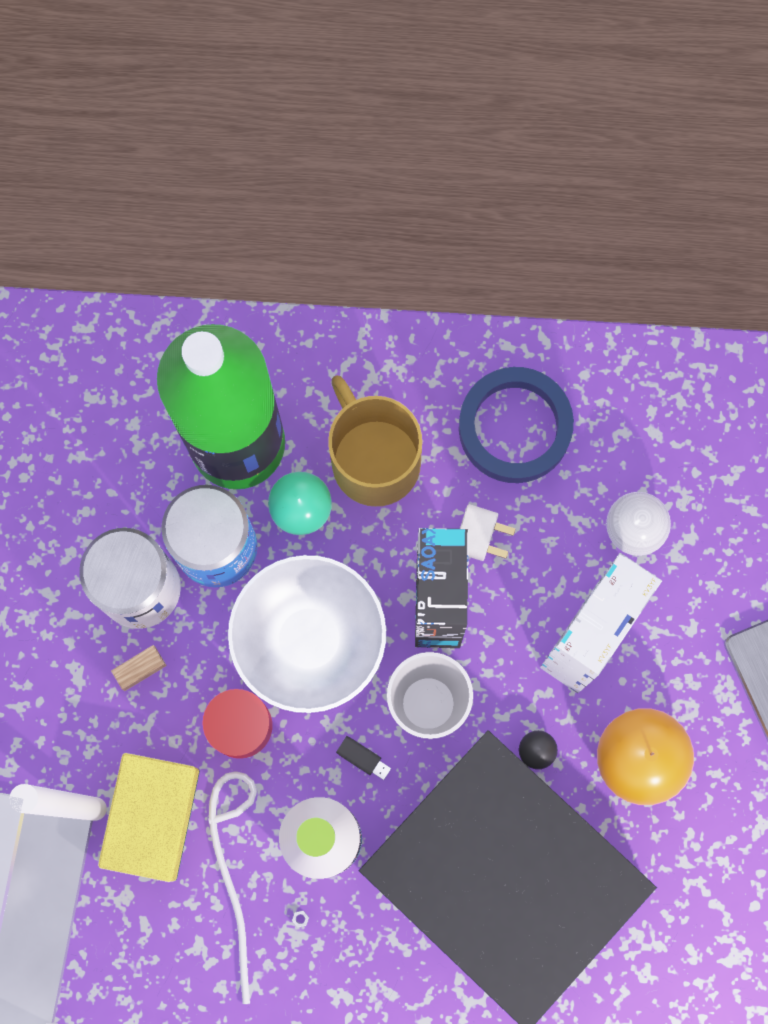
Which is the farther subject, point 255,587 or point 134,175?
point 134,175

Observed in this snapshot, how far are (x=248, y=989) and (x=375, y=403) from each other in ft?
1.709

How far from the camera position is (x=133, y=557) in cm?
154.8

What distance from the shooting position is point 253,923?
1599mm

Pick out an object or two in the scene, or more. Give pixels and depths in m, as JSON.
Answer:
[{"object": "ball", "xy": [538, 749], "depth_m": 1.591}, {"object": "bottle", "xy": [320, 838], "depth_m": 1.415}]

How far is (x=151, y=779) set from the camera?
1583 mm

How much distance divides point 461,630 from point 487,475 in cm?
20.9

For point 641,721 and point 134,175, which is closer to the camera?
point 641,721

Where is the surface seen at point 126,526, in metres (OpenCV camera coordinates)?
(-0.234, 0.013, 1.664)

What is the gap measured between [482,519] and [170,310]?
351 mm

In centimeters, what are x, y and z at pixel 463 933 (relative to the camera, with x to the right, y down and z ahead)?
(6.6, 35.2, 153.1)

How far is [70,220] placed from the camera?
2593mm

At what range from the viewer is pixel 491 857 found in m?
1.542

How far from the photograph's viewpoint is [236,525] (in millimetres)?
1552

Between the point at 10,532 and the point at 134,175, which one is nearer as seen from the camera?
the point at 10,532

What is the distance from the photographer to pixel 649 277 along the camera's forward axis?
8.438 ft

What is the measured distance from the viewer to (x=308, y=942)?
1596 mm

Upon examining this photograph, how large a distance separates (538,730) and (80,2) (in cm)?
151.4
